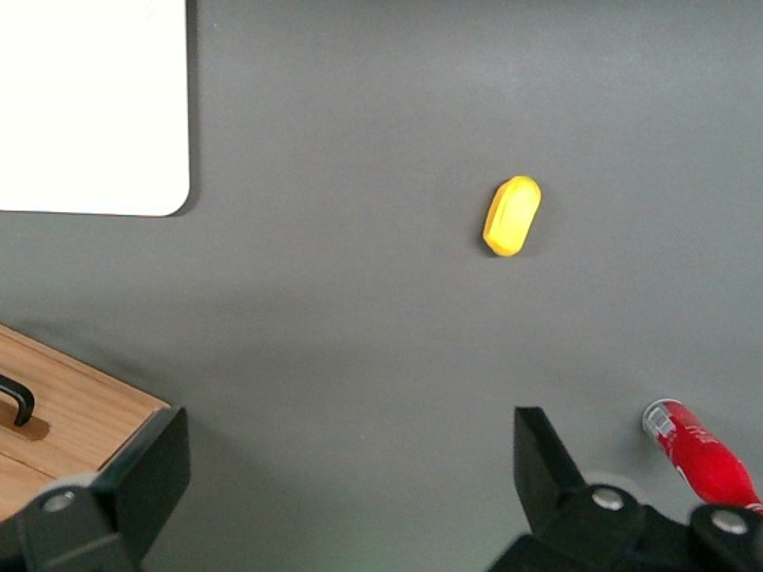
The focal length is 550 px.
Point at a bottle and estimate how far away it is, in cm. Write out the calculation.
Pixel: (706, 463)
Opposite edges: (688, 482), (725, 446)
Size in pixels = √((725 − 688)² + (482 − 446)²) = 52 px
Physical size ≈ 4.9 cm
Distance from the camera = focal length × physical size ÷ size in pixels = 550 × 4.9 ÷ 52 = 51.8 cm
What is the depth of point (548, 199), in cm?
58.6
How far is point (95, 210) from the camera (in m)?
0.594
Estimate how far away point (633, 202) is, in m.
0.586
